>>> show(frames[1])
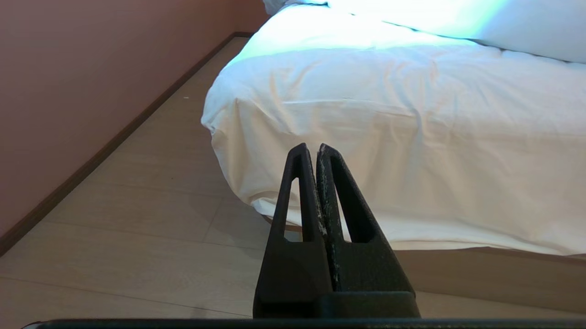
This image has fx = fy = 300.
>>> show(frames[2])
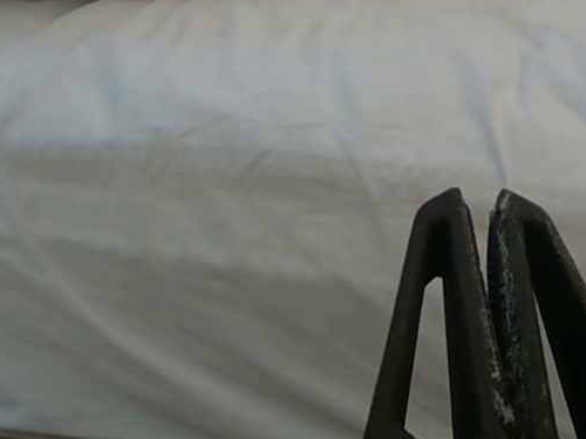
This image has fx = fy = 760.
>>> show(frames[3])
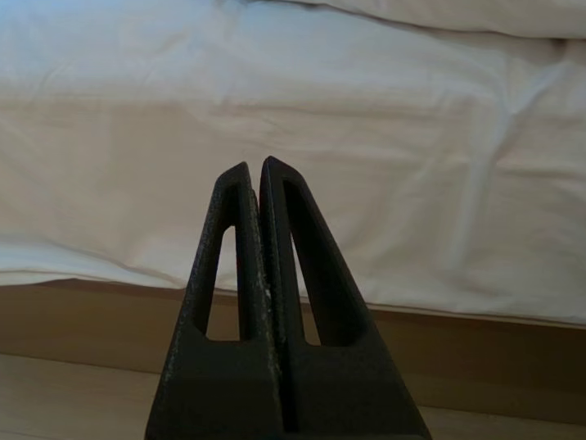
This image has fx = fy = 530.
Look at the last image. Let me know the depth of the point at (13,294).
The estimated depth of the point at (13,294) from the camera is 74.2 cm.
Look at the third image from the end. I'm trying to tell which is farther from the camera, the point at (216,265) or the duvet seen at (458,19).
Seen from the camera, of the point at (216,265) and the duvet seen at (458,19) the further one is the point at (216,265).
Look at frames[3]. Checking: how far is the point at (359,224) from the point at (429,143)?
The point at (359,224) and the point at (429,143) sit about 10.4 cm from each other.
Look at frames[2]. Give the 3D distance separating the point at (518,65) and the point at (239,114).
Measured point to point, the point at (518,65) and the point at (239,114) are 15.5 cm apart.
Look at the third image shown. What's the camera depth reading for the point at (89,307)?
The point at (89,307) lies at roughly 74.4 cm from the camera.
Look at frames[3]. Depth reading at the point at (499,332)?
Relative to the camera, the point at (499,332) sits at a depth of 69.9 cm.
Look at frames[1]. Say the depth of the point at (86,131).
The estimated depth of the point at (86,131) from the camera is 113.6 cm.
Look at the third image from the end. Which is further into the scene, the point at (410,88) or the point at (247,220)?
Of the point at (410,88) and the point at (247,220), the more distant from the viewpoint is the point at (247,220).
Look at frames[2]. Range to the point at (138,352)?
Relative to the camera, the point at (138,352) sits at a depth of 48.4 cm.
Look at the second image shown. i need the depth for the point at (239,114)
Looking through the camera, the point at (239,114) is about 41.5 cm away.
